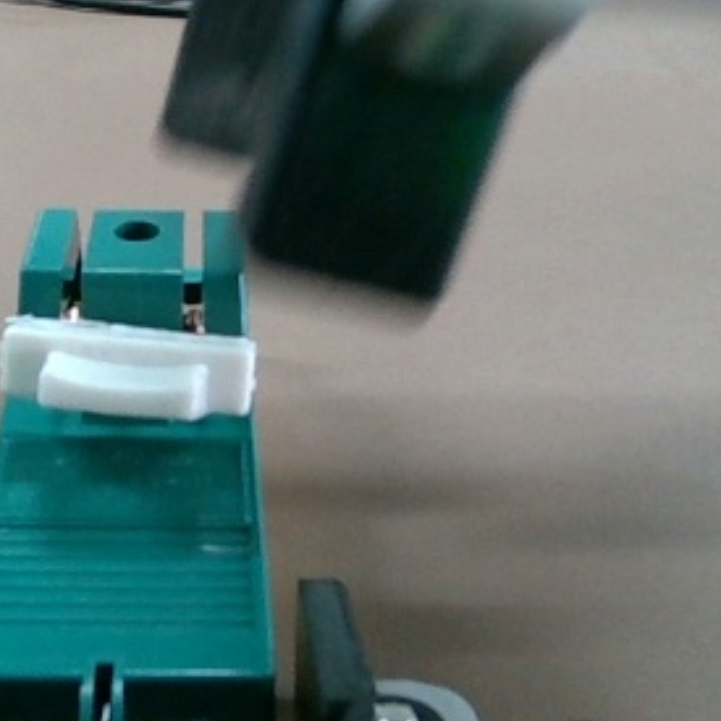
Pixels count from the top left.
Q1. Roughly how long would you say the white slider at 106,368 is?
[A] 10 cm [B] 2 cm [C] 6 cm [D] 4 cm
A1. D

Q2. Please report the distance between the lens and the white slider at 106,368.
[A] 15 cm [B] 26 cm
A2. A

